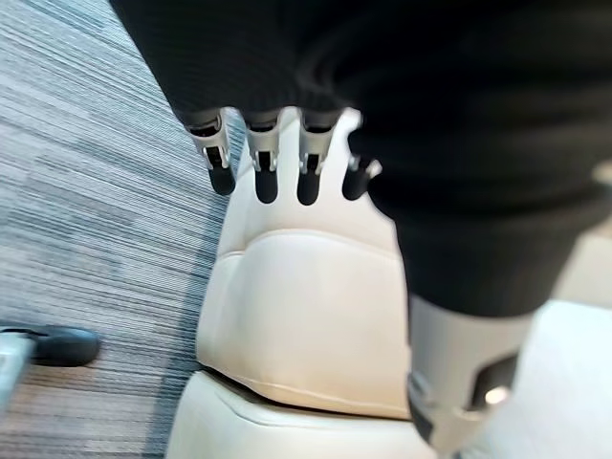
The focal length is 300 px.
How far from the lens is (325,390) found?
0.327 m

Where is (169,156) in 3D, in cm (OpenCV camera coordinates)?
(-31.5, -20.0, 66.3)

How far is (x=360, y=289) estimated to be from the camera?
1.183ft

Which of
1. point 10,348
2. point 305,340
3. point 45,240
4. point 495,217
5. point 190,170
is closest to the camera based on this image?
point 495,217

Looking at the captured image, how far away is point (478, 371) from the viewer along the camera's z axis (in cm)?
6.8

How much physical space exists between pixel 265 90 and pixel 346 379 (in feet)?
1.062

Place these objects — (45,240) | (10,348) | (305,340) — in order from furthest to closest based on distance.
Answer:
(45,240) > (10,348) > (305,340)

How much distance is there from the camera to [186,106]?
8.5cm

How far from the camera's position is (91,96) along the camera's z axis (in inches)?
23.96

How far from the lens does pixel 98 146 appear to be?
0.594 metres

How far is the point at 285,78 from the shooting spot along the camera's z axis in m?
0.070

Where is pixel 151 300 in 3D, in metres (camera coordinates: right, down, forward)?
(-0.321, 0.107, 0.600)

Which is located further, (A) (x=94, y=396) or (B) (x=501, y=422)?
(A) (x=94, y=396)

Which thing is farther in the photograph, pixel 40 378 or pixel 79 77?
pixel 79 77

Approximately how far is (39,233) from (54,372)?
0.238 meters

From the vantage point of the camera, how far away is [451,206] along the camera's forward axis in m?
0.053

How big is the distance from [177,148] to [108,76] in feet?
0.630

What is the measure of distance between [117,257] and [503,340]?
2.171ft

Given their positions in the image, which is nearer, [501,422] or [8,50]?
[501,422]

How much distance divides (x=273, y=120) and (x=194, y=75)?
0.064 m

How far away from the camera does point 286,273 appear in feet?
1.166

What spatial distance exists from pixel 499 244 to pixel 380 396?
0.351 m

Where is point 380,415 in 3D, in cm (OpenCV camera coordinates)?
(7.9, 19.9, 35.6)
